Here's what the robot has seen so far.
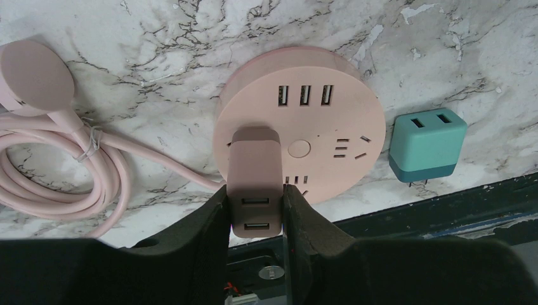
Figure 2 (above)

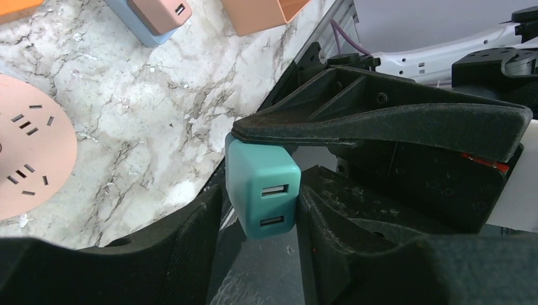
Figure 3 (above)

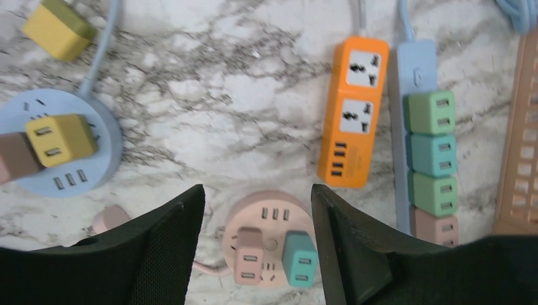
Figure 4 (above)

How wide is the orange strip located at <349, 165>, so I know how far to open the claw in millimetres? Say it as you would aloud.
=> Fifty-six millimetres
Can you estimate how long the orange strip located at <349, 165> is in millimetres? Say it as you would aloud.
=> One hundred fifty-seven millimetres
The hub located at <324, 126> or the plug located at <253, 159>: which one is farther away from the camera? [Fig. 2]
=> The hub
